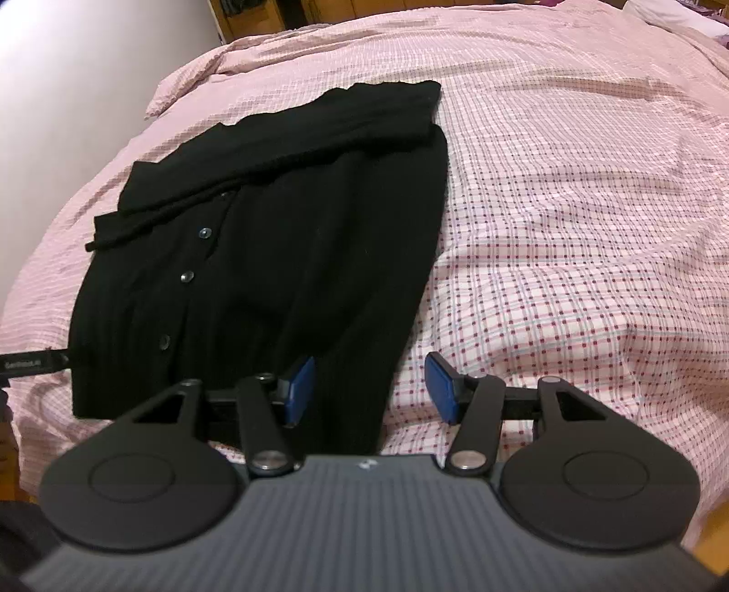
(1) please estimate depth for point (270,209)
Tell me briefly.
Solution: Around 28.7 cm.
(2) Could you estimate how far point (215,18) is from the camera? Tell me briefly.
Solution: It's about 235.7 cm away.
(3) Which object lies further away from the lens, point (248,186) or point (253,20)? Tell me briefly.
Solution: Point (253,20) is further away.
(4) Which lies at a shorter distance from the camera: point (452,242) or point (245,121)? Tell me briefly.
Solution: Point (452,242), I think.
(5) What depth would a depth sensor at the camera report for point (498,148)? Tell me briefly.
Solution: Maybe 28.2 cm.
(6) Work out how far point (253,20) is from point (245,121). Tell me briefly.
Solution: roughly 304.7 cm
